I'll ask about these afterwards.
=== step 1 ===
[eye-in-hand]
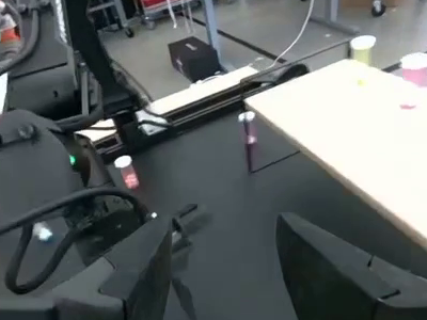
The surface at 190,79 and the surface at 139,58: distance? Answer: 90.7 cm
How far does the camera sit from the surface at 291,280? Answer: 9.3 cm
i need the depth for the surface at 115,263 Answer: 6.9 cm
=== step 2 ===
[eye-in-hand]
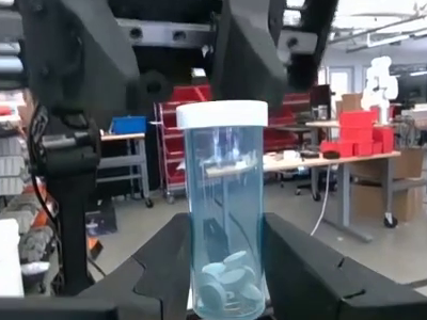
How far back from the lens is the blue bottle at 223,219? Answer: 9.7 cm
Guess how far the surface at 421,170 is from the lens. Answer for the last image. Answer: 343.7 cm
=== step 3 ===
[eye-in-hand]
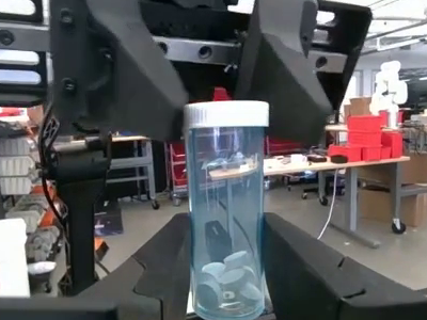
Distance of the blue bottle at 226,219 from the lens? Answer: 9.7 cm
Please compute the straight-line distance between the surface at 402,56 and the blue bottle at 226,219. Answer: 643.4 cm
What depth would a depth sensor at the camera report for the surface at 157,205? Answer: 441.3 cm
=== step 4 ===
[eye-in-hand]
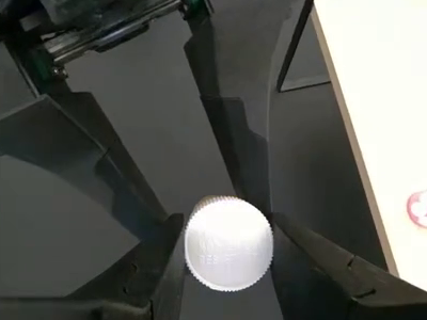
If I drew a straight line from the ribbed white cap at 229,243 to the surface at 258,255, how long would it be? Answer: 0.9 cm
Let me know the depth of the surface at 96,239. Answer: 35.2 cm
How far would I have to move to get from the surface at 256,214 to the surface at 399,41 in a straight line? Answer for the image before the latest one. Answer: 633.9 cm
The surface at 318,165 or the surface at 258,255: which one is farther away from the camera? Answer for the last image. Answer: the surface at 318,165
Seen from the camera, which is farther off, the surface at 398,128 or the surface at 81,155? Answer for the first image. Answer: the surface at 398,128
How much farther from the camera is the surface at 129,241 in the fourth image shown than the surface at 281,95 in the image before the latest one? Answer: 24.1 cm
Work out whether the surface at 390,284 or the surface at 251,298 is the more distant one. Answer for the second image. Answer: the surface at 251,298
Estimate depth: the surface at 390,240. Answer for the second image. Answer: 310.0 cm
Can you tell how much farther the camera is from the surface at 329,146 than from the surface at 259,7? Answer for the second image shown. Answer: 279.5 cm
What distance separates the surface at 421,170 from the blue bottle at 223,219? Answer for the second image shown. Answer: 388.8 cm
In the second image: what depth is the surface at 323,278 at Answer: 6.5 cm
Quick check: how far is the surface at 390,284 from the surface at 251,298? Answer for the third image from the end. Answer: 4.4 cm
